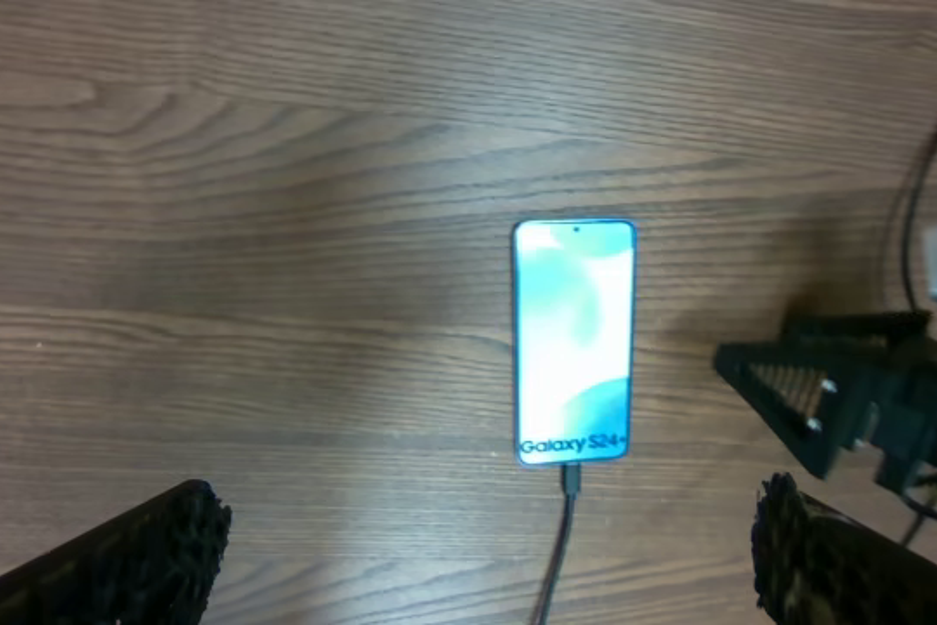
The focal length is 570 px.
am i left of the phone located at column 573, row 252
Yes.
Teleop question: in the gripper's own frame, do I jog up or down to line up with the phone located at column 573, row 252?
Down.
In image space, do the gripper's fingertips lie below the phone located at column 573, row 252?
Yes.
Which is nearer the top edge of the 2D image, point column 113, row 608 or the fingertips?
The fingertips.
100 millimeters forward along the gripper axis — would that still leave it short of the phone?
Yes.
